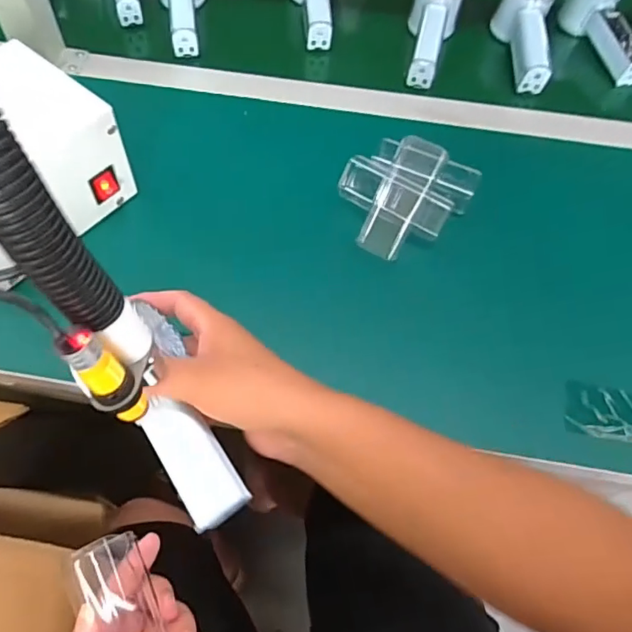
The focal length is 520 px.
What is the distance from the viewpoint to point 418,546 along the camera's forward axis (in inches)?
12.07

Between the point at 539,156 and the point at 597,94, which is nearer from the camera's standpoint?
the point at 539,156

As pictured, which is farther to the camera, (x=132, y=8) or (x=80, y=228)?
(x=132, y=8)

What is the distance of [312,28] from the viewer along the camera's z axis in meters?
0.594

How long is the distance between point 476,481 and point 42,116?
0.391 meters

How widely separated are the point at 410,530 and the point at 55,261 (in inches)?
9.26

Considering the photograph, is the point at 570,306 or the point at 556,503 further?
the point at 570,306

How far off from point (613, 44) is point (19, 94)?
0.639m

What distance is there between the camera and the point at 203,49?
689 mm

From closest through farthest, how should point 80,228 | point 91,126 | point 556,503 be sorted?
point 556,503 → point 91,126 → point 80,228

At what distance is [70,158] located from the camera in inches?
15.91

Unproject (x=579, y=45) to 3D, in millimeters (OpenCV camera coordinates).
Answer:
(340, -351, 685)

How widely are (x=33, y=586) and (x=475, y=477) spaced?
26.6 centimetres

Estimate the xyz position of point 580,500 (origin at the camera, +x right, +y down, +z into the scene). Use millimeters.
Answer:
(139, 98, 288)

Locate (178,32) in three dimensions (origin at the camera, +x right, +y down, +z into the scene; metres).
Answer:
(-0.157, -0.322, 0.569)

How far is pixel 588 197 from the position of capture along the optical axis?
547 millimetres

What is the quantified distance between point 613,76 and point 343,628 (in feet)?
2.265

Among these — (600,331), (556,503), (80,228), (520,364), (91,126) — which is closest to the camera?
(556,503)

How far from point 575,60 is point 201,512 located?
72.6cm

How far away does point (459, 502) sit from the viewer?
28.7cm

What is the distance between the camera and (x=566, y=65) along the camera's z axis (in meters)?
0.709

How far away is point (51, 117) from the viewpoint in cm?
38.0

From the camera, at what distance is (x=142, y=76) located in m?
0.598
